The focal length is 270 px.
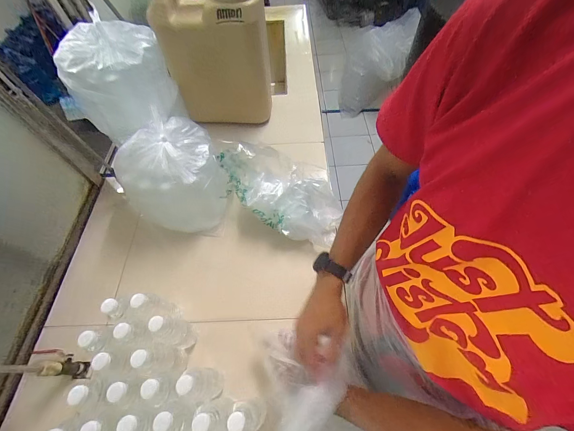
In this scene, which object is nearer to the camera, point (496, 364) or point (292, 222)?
point (496, 364)

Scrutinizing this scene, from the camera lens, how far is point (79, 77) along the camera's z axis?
0.632m

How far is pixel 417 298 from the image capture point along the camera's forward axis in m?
0.321

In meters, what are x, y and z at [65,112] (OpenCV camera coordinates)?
(-1.814, -0.841, 2.183)

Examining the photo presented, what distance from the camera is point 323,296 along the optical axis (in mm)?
456

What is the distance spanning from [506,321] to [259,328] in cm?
52.0

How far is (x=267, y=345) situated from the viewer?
0.562 m

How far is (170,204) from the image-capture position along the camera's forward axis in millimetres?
705

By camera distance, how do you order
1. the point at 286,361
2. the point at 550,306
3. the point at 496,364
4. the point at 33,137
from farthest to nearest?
the point at 33,137, the point at 286,361, the point at 496,364, the point at 550,306

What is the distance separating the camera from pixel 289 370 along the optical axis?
0.502 metres

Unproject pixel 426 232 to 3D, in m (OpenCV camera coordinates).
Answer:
(0.143, 0.018, 0.273)

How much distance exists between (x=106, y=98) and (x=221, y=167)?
32.1 centimetres

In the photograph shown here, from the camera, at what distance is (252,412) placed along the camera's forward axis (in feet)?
1.541

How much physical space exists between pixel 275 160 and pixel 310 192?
15.2cm

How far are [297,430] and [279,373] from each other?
0.357 ft

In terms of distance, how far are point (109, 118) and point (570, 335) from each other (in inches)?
37.28

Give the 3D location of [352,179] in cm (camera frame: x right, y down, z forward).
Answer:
(47.5, -26.3, 193.3)

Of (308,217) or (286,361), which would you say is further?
(308,217)

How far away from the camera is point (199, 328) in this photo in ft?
2.188

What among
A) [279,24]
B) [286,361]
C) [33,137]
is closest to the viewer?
[286,361]

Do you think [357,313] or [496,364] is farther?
[357,313]

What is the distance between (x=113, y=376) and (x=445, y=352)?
555 millimetres

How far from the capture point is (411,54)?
1.666 metres
